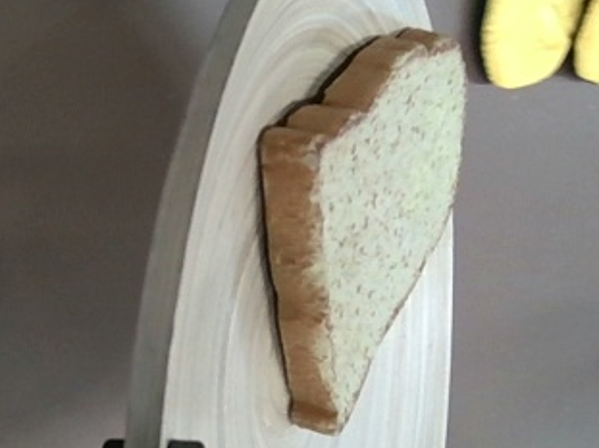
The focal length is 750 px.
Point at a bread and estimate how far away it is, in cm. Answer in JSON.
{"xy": [359, 166], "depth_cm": 23.5}
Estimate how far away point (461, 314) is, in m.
0.59
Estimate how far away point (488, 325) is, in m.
0.62
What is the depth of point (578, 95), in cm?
56.9
